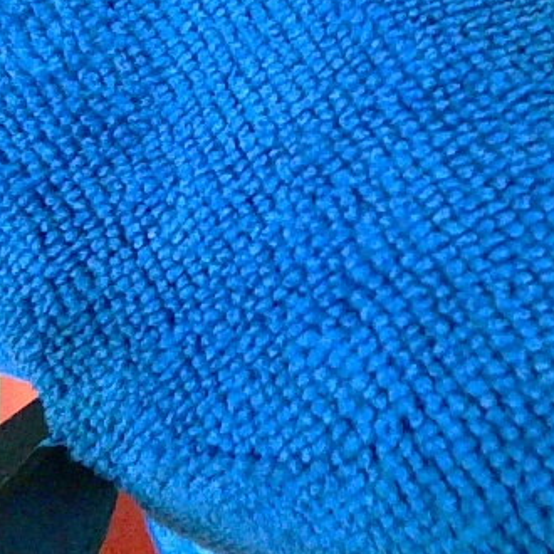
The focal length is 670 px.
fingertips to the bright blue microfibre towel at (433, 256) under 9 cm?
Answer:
Yes
